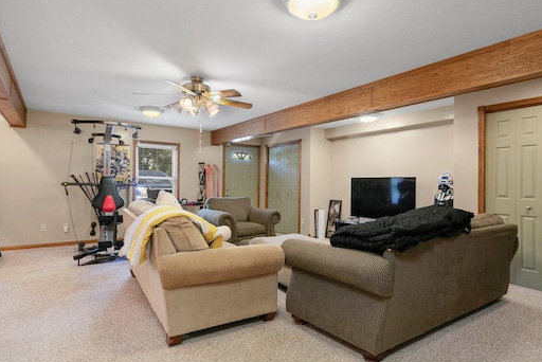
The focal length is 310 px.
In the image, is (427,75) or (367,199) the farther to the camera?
(367,199)

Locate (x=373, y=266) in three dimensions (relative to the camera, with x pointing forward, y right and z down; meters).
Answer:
(1.93, 0.62, 0.52)

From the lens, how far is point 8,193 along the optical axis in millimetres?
5121

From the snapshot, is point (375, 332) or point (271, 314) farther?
point (271, 314)

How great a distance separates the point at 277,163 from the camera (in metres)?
7.33

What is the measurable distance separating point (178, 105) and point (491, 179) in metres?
3.90

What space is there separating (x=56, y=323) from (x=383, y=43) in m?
3.58

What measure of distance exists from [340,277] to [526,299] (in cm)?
249

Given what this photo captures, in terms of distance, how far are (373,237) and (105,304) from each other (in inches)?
101

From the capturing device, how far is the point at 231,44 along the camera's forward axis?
2732 millimetres

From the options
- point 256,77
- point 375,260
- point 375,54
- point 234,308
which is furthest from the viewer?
point 256,77

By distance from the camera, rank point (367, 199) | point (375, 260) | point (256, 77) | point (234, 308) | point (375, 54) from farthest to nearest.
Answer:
point (367, 199) > point (256, 77) > point (375, 54) > point (234, 308) > point (375, 260)

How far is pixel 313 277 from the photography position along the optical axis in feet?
7.95

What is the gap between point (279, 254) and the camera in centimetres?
257

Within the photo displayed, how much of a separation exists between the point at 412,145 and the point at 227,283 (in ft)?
13.6

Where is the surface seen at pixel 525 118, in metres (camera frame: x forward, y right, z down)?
(3.56, 2.86, -0.71)

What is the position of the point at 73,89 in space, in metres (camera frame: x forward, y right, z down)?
(4.08, -2.59, -1.20)

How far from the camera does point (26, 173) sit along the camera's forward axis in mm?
5261

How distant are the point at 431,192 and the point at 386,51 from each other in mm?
2924

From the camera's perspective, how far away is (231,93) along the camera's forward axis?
11.4 ft

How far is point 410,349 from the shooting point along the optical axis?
2.21 m

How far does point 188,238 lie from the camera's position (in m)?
2.34

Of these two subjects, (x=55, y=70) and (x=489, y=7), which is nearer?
(x=489, y=7)
